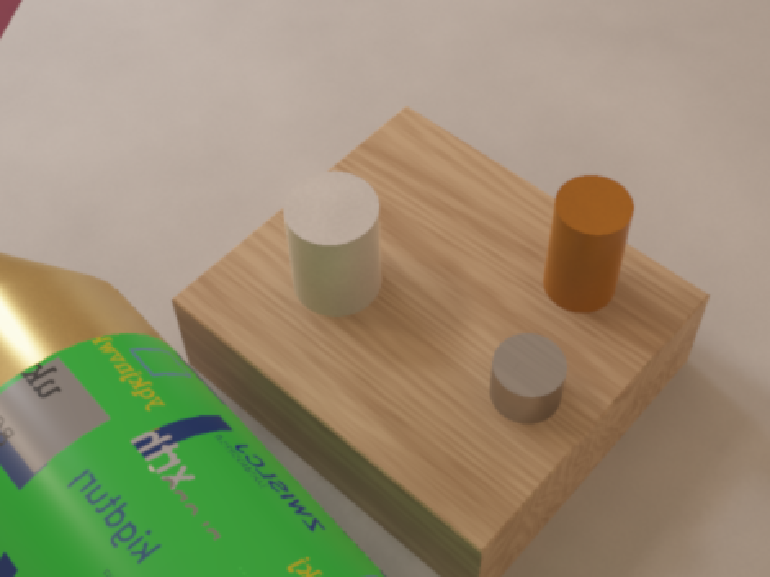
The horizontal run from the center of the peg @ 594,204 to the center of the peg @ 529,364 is 0.034 meters.
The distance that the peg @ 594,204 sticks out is 0.030 meters.
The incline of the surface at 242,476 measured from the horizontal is 39°.
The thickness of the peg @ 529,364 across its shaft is 0.016 meters.
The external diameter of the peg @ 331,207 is 0.022 meters.
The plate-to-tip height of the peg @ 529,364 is 0.012 meters.
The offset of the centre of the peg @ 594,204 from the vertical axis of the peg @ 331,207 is 0.059 meters.
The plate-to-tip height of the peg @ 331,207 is 0.028 meters.
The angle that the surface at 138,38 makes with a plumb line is 90°.
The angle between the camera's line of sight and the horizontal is 55°.
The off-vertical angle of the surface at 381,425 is 90°.
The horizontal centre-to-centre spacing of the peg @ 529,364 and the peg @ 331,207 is 0.054 meters.
